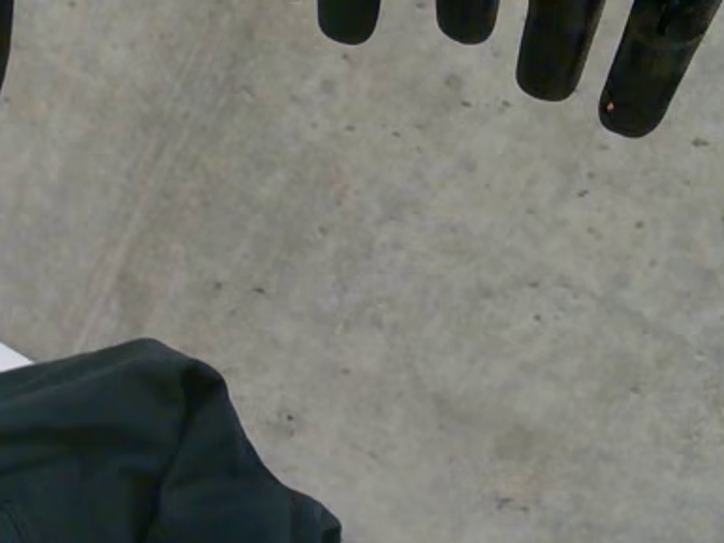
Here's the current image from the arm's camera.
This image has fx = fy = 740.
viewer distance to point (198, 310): 26.4 in.
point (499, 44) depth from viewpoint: 24.2 in.
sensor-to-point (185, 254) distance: 26.3 in.
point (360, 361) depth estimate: 25.7 in.
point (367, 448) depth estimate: 25.9 in.
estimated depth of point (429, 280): 25.2 in.
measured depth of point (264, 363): 26.2 in.
